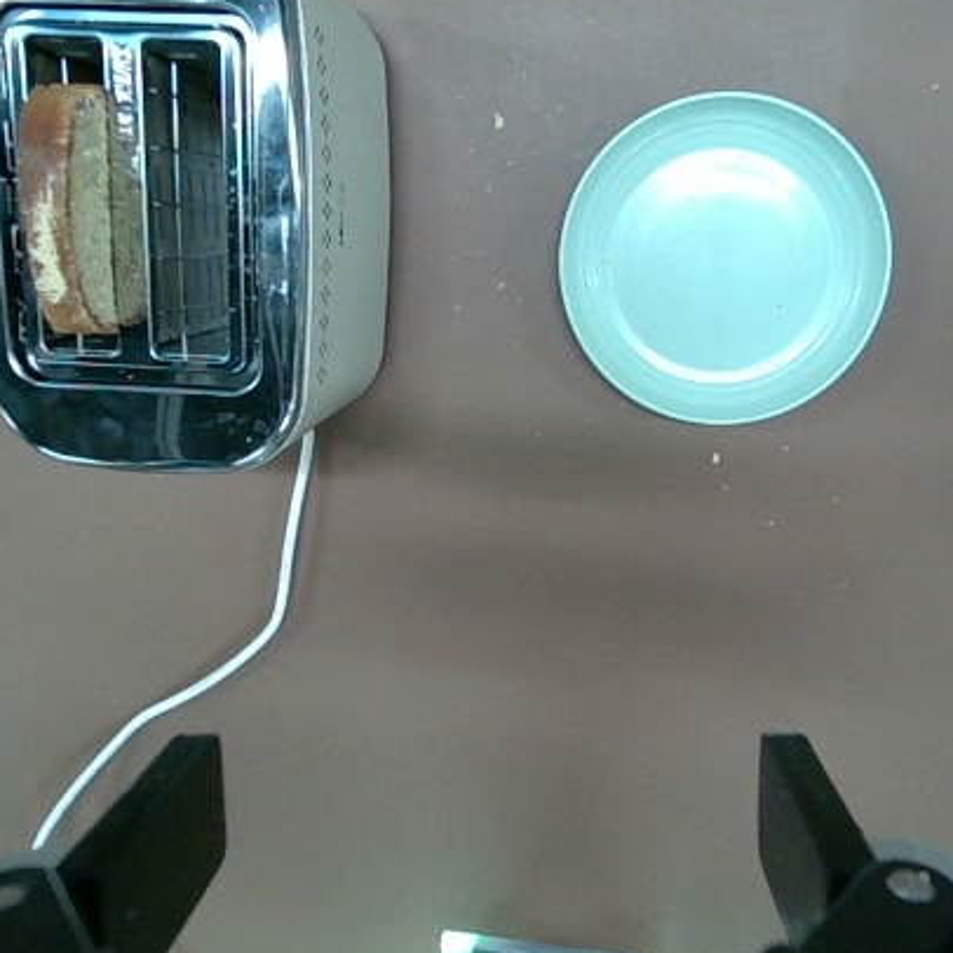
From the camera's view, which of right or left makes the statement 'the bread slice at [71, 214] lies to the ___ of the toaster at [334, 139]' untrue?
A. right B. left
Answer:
A.
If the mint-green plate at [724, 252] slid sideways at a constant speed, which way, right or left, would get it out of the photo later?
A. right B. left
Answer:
B.
